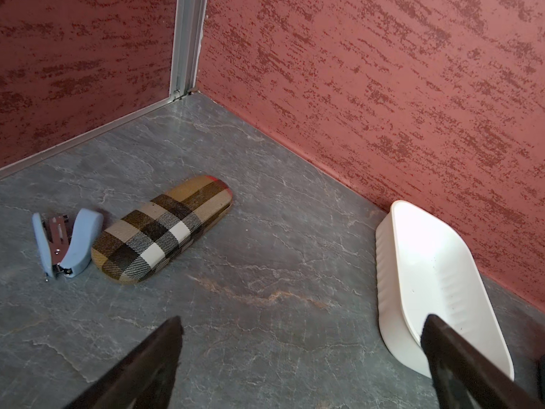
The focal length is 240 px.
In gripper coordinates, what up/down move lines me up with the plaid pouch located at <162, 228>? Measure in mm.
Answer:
Move 56mm down.
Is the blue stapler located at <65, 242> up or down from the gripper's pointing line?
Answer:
The gripper should go down.
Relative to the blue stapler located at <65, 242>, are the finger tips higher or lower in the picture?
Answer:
In the picture, the finger tips appear lower than the blue stapler located at <65, 242>.
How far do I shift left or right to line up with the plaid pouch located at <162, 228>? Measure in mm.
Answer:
About 140mm left.
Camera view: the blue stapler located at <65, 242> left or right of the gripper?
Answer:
The answer is left.
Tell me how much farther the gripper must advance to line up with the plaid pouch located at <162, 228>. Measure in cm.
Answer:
Roughly 14.7cm ahead of the tips.
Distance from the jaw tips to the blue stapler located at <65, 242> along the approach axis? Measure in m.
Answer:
0.118m ahead.
